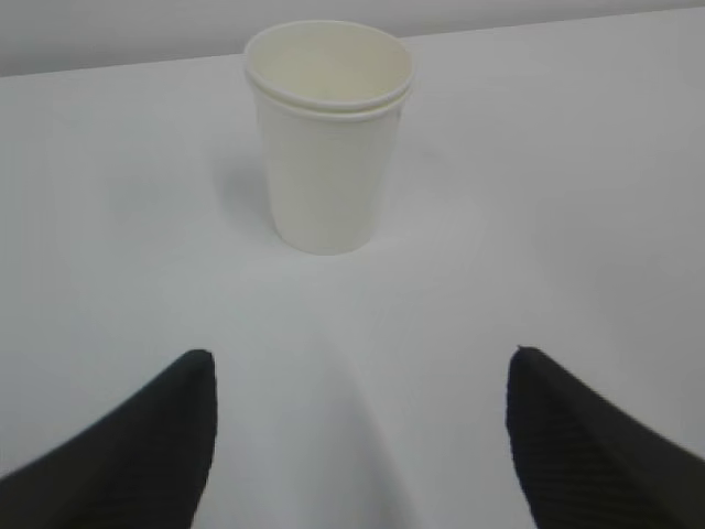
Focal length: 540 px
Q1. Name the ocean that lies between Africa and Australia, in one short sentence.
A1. The Indian Ocean lies between Africa and Australia.

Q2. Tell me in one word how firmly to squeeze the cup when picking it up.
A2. Gently

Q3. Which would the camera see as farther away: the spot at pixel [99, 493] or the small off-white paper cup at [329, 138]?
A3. the small off-white paper cup at [329, 138]

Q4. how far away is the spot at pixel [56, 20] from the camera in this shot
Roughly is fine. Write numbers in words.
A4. thirty-eight centimetres

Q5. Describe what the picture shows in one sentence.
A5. An off-white cup stands on a plain, pale surface, with two dark gripper fingers at the bottom of the view.

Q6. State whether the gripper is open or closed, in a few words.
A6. The gripper is open.

